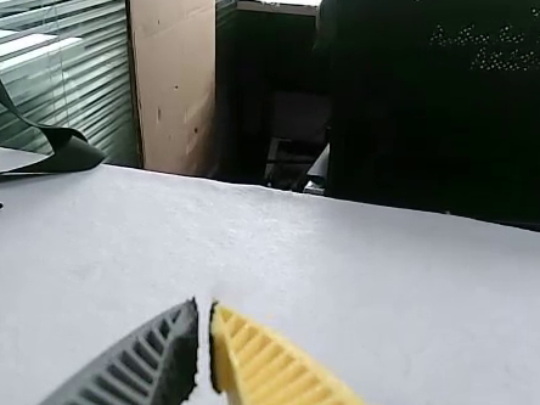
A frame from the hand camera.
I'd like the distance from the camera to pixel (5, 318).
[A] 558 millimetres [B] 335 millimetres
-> B
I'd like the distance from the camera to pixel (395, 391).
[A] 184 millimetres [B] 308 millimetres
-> B
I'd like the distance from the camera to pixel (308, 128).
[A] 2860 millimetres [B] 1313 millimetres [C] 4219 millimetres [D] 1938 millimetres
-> D
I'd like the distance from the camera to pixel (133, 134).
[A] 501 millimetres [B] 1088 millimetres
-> B
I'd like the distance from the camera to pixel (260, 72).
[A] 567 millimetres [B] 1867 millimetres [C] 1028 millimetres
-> B
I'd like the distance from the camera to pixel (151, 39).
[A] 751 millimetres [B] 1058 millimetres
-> B
